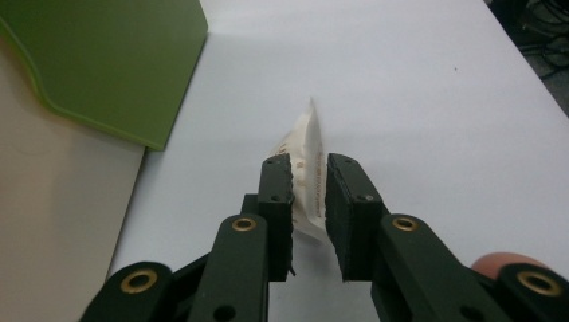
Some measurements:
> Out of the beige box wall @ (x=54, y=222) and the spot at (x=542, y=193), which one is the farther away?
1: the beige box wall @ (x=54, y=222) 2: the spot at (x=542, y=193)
2
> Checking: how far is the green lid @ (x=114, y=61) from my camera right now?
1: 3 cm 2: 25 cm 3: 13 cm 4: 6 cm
3
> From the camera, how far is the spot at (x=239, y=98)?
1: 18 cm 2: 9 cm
1
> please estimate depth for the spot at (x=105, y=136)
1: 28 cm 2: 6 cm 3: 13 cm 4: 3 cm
3
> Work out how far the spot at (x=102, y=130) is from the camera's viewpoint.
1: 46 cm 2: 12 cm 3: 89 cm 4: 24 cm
2
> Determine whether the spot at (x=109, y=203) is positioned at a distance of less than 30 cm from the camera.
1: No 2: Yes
2
